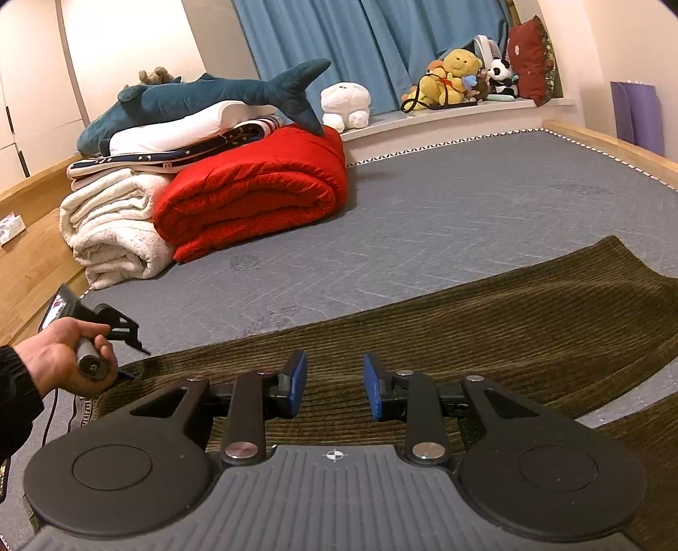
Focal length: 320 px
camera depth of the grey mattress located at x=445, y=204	686 mm
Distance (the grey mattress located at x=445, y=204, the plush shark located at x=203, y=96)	854 mm
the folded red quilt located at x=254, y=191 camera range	789 mm
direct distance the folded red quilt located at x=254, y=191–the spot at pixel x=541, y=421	825 mm
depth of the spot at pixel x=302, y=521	40 mm
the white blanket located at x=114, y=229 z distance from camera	921 mm
